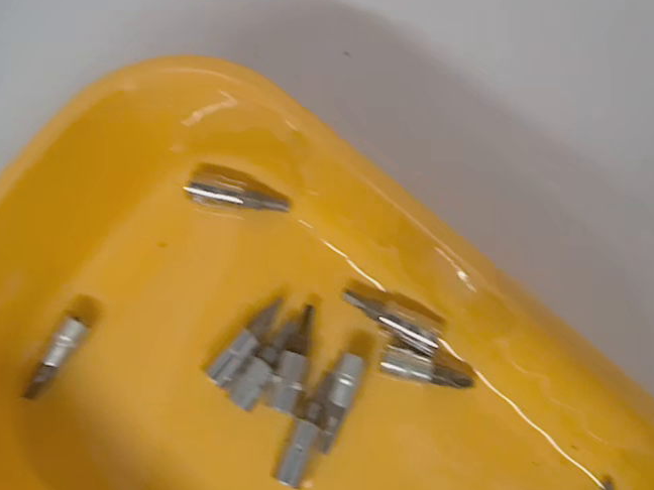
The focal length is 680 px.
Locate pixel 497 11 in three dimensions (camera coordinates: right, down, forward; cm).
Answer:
(6.7, -8.8, 27.9)

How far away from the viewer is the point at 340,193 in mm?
223

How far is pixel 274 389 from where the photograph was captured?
243 mm

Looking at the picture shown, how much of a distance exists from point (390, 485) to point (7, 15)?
0.746 feet

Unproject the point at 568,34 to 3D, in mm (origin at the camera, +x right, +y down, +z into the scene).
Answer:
(95, -78, 279)

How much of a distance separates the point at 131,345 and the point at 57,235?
1.87 inches

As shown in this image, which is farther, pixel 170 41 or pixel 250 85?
pixel 170 41

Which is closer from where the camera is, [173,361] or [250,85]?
[250,85]

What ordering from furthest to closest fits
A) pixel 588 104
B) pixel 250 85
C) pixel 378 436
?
pixel 588 104 → pixel 378 436 → pixel 250 85

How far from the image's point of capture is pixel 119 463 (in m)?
0.240

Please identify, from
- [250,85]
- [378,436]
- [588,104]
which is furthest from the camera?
[588,104]

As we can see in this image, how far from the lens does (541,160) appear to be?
0.268 m

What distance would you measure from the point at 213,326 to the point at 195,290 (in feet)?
0.046

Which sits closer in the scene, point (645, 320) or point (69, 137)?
point (69, 137)

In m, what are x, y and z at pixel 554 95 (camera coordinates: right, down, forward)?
(0.087, -0.055, 0.273)

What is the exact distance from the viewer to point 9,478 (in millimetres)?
238

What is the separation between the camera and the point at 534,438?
0.809 ft

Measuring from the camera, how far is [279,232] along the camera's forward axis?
256mm

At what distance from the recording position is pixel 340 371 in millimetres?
244

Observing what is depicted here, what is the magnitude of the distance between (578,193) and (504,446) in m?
0.092

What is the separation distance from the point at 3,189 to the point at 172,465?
10.8 cm

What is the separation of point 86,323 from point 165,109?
0.274ft

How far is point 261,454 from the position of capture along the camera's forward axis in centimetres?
24.2
